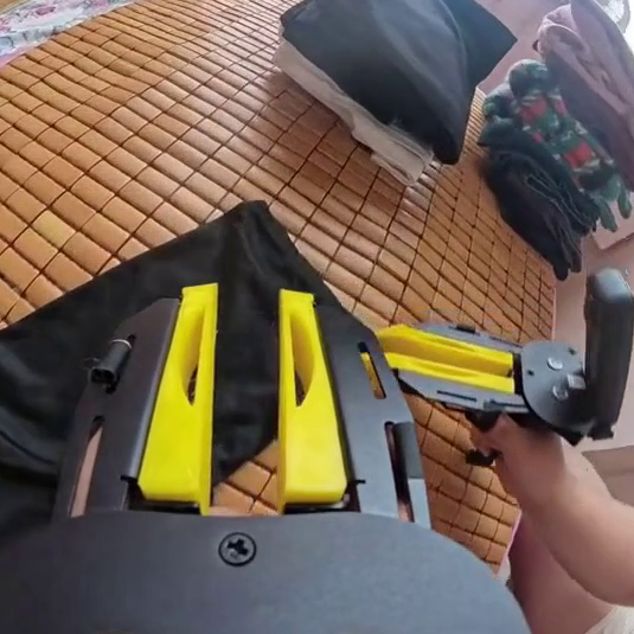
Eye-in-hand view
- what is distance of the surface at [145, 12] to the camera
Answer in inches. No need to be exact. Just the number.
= 13
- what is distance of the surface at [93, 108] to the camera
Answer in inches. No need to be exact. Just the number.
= 10
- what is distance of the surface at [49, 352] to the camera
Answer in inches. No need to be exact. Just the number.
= 7
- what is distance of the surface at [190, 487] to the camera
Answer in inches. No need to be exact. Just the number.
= 2
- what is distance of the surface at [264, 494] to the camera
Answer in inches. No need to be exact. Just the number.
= 9
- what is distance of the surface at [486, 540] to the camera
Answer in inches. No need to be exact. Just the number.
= 12
